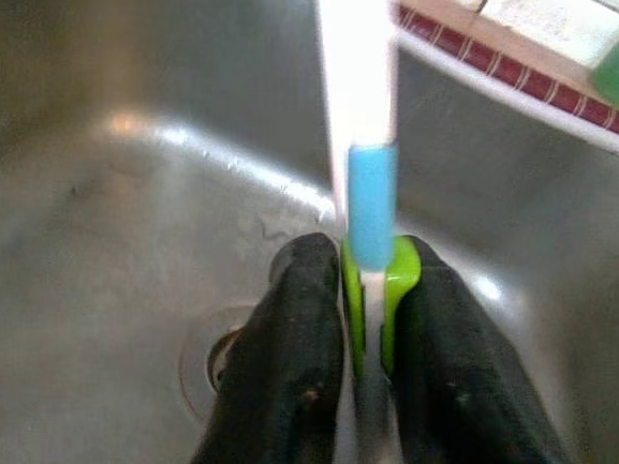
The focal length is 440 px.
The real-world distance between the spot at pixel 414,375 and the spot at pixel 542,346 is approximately 283 mm.
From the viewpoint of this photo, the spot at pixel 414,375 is 65 mm away.
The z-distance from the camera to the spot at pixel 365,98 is 65 mm.
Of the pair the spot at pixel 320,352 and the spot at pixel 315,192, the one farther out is the spot at pixel 315,192.
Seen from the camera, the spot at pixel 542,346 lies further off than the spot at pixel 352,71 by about 233 mm.
